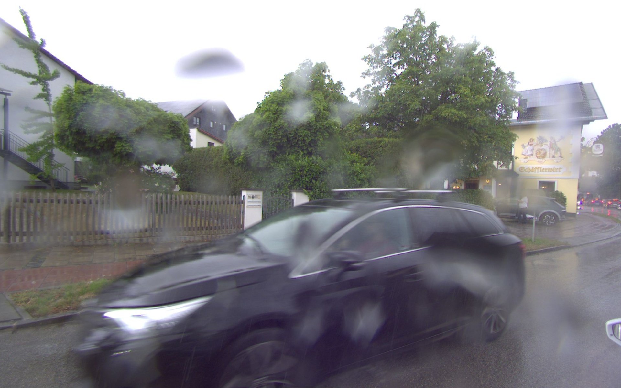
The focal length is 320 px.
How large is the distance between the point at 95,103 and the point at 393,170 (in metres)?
10.1

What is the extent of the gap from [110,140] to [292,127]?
6048 millimetres

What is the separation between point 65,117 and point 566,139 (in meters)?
29.3

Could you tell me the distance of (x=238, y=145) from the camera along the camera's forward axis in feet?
32.4

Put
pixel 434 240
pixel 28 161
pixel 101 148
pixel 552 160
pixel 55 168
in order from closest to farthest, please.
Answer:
pixel 434 240 → pixel 101 148 → pixel 28 161 → pixel 55 168 → pixel 552 160

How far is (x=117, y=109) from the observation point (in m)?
9.81

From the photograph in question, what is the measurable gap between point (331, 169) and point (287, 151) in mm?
1520

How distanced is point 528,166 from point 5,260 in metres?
29.2

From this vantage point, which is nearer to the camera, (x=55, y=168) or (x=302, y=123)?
(x=302, y=123)

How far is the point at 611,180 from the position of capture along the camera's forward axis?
68.3 meters

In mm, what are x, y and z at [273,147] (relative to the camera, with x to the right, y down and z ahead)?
(-1185, -1410, 9624)

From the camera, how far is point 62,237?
6682mm

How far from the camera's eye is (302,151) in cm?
986

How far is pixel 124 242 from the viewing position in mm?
7076

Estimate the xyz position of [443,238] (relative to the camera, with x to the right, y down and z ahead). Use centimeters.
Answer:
(137, 42, 332)

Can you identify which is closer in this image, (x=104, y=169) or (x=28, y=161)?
(x=28, y=161)

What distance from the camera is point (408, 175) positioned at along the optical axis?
1250cm

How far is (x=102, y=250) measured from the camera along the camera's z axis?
6.84 meters

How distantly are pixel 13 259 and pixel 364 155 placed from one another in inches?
410

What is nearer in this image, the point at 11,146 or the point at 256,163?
the point at 256,163

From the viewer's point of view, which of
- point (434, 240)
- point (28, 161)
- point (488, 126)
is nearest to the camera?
point (434, 240)

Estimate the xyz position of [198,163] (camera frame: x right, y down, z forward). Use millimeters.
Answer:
(-7735, -2167, 21521)

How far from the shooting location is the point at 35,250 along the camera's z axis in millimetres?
6180
